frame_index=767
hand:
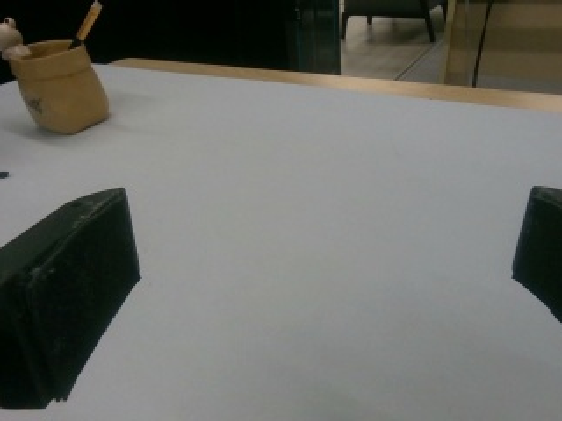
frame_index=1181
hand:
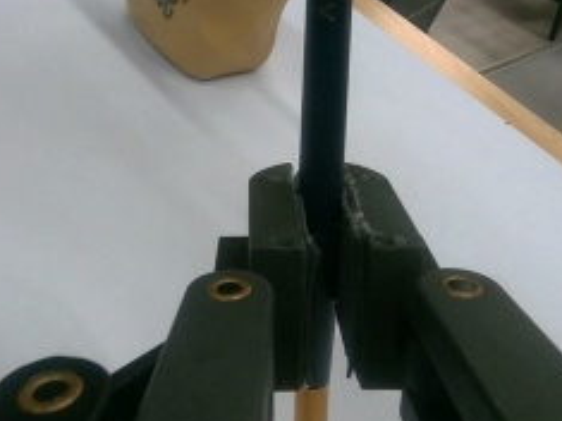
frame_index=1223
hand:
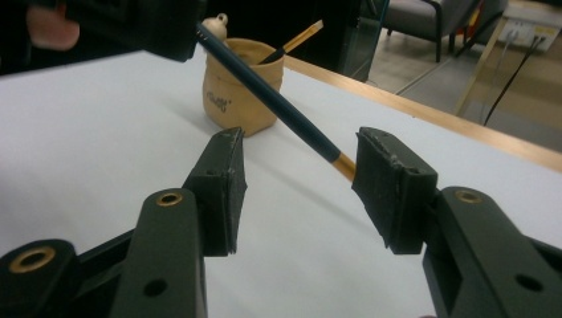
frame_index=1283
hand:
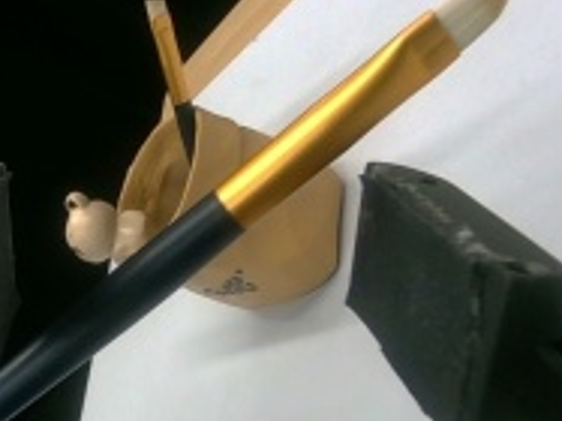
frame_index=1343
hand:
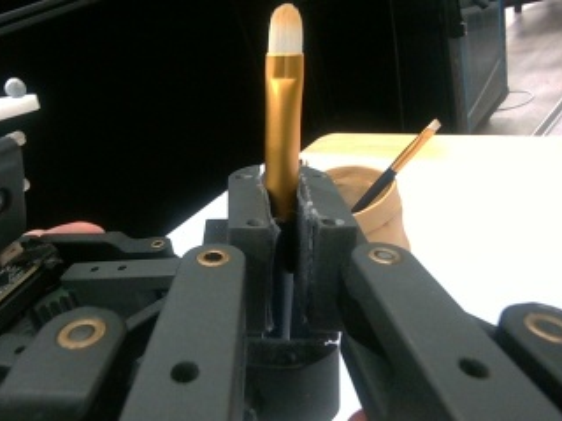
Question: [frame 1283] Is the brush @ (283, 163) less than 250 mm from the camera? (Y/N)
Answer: Y.

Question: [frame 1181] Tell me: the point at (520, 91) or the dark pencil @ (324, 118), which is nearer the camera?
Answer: The dark pencil @ (324, 118).

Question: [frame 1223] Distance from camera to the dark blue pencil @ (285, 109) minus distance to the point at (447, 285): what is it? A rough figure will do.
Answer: Approx. 53 mm.

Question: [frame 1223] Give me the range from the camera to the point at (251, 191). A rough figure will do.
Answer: Approx. 238 mm.

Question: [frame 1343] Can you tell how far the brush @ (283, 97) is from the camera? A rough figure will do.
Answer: Approx. 99 mm.

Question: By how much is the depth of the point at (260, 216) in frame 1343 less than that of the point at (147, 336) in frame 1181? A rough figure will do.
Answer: 82 mm.

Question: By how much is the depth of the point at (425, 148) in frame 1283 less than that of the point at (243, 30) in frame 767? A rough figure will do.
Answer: 1177 mm.

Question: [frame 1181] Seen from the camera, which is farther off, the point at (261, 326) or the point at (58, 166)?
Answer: The point at (58, 166).

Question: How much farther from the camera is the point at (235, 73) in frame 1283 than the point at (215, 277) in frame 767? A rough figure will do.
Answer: 225 mm.

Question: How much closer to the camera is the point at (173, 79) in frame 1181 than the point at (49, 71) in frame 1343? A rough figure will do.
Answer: 612 mm.

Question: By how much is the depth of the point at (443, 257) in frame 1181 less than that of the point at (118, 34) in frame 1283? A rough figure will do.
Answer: 1085 mm.

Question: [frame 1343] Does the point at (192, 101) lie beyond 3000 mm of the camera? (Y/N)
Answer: N.

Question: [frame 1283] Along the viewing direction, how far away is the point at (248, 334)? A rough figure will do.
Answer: Approx. 319 mm.

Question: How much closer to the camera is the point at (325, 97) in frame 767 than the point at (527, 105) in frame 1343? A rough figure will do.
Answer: 1536 mm.

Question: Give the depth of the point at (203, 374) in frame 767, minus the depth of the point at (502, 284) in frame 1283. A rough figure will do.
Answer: 91 mm.

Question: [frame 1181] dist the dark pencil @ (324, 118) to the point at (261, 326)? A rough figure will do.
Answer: Approx. 44 mm.

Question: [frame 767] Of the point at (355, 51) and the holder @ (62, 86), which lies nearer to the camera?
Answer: The holder @ (62, 86).

